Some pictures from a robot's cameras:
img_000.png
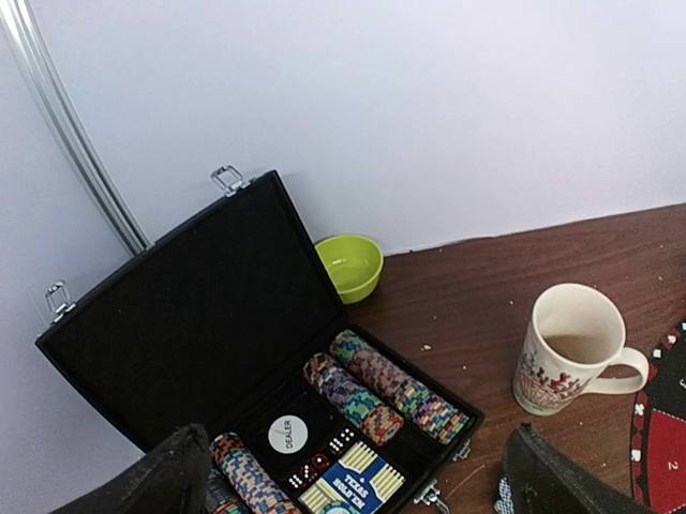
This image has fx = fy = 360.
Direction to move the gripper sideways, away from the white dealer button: right.
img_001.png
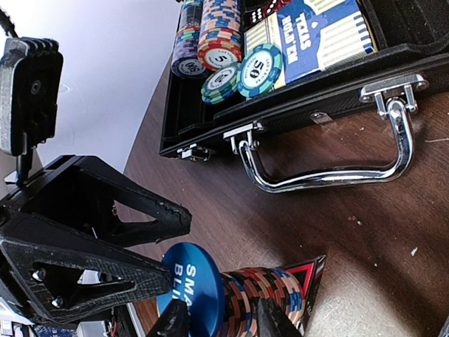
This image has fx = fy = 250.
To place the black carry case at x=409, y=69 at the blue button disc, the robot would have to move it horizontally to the left in the image.
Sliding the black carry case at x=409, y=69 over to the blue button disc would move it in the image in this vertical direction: down.
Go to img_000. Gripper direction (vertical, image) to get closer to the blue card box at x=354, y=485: down.
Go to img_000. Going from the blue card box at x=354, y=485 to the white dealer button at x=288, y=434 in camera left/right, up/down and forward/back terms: 7.6 cm left, 2.4 cm up and 6.7 cm forward.
